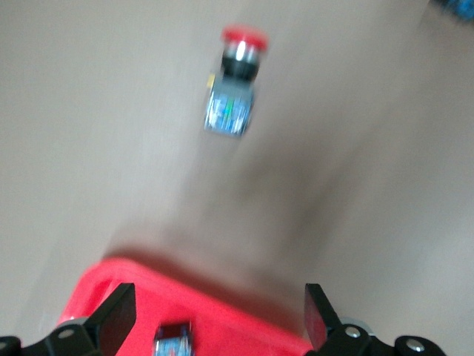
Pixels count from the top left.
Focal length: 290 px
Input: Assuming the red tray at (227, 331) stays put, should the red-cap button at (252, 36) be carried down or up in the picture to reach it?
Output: down
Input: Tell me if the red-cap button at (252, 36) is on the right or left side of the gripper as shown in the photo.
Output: right
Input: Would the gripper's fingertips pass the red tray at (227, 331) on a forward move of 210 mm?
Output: yes
